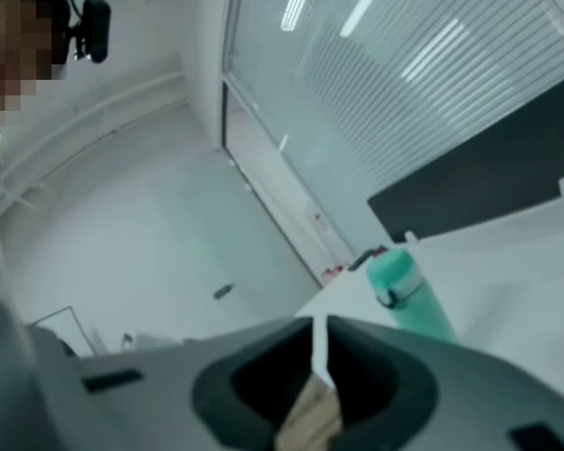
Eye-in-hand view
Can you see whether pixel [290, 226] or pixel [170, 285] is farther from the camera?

pixel [290, 226]

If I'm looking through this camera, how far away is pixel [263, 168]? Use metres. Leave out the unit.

2.60

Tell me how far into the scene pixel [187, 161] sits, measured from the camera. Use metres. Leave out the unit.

2.17

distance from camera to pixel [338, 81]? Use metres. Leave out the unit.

0.61

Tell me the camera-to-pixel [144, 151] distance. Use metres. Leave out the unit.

2.13

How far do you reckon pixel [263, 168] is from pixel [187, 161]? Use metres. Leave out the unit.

0.97

